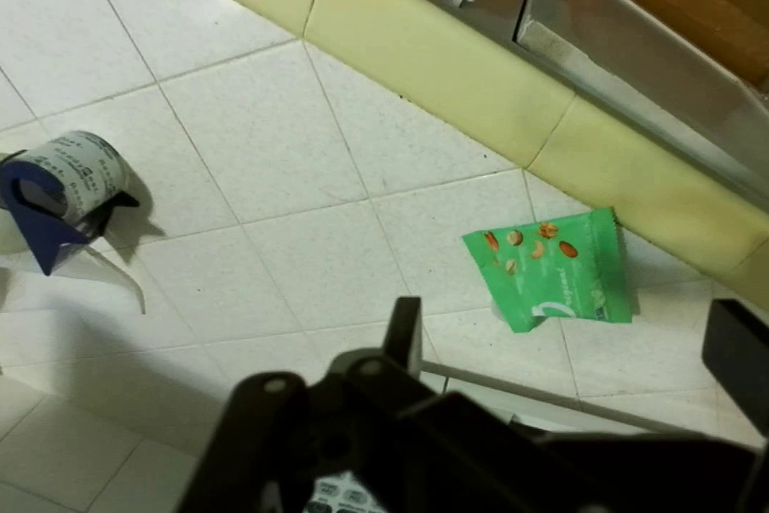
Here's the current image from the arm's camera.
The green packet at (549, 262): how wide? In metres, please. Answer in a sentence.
The real-world width of the green packet at (549, 262) is close to 0.067 metres.
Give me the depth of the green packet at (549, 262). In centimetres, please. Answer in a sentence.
The depth of the green packet at (549, 262) is 35.8 centimetres.
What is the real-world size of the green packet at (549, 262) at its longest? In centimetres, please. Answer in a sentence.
Measured end to end, the green packet at (549, 262) is approximately 9.6 centimetres.
